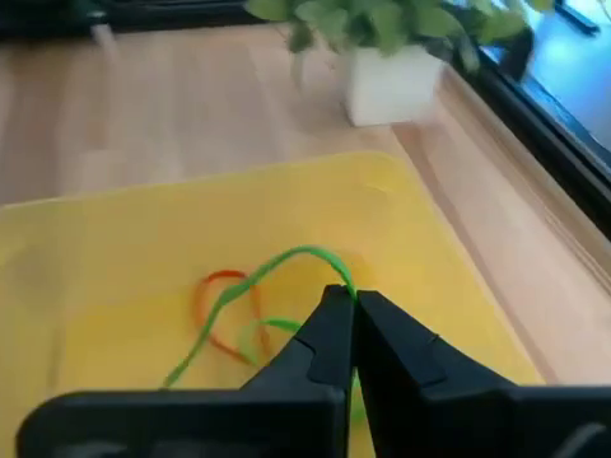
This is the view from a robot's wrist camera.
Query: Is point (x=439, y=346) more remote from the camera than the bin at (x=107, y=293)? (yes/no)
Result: No.
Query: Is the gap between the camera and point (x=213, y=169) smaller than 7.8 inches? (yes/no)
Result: No.
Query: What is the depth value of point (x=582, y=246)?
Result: Approx. 25 centimeters.
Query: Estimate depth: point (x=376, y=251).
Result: Approx. 23 centimeters.
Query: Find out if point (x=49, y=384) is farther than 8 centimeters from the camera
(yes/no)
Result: Yes.
